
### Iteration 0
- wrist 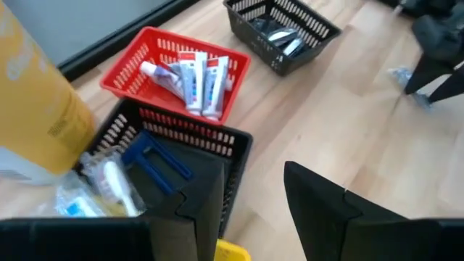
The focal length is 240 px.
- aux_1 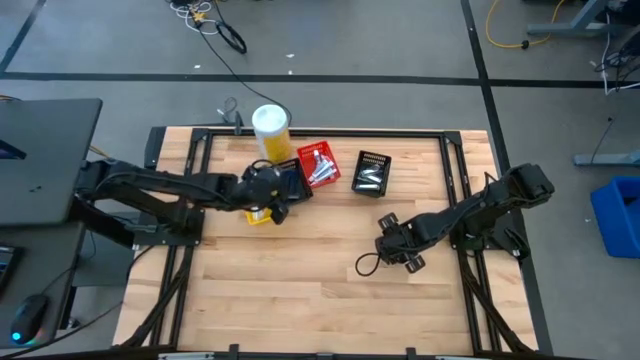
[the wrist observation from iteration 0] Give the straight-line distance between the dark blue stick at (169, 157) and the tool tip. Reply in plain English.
Distance from the fingertips to the dark blue stick at (169, 157): 19.1 centimetres.

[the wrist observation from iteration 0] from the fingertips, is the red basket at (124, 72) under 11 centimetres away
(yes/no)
No.


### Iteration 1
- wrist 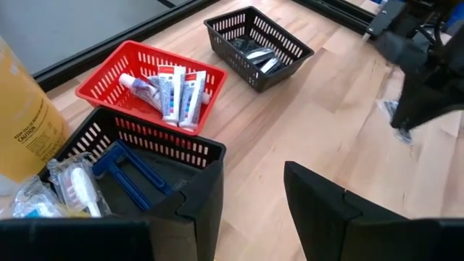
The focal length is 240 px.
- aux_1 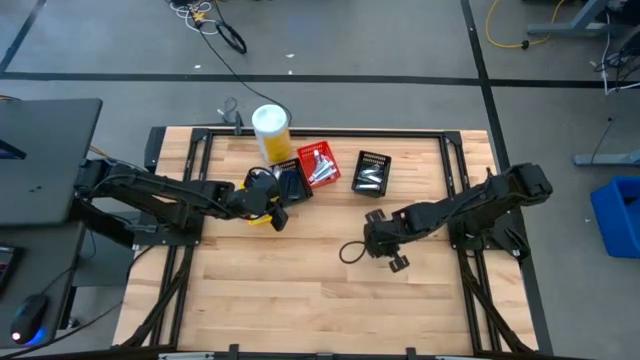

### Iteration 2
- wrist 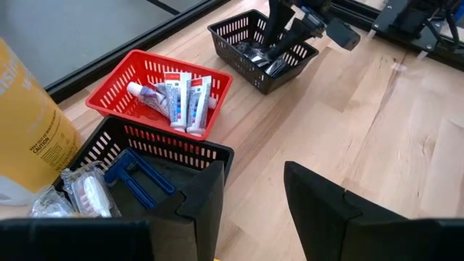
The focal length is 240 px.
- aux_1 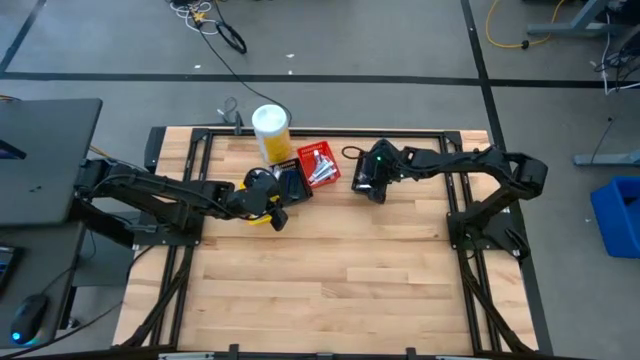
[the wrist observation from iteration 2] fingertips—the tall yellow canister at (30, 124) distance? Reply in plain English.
Straight-line range from the fingertips to the tall yellow canister at (30, 124): 21.3 centimetres.

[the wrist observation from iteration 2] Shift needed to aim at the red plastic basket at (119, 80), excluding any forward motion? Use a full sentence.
The planar move that aligns the end effector with the red plastic basket at (119, 80) is 16.7 centimetres to the left and 1.4 centimetres up.

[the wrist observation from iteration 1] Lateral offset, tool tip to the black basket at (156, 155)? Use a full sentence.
The left-right offset of the black basket at (156, 155) with respect to the end effector is 10.9 centimetres to the left.

